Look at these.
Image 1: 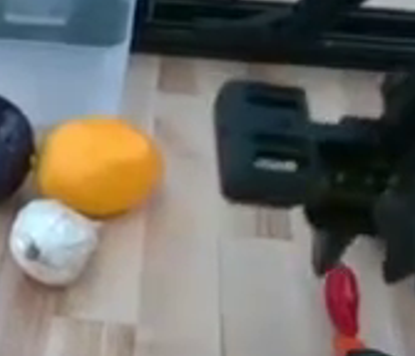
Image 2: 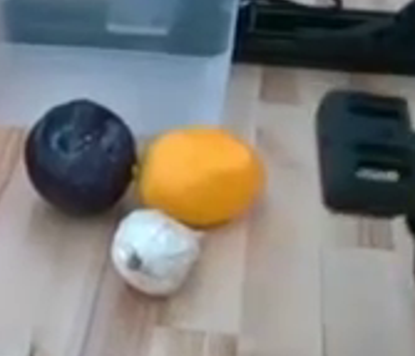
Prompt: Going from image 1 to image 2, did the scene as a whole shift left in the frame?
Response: no

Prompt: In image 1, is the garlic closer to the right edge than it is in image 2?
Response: no

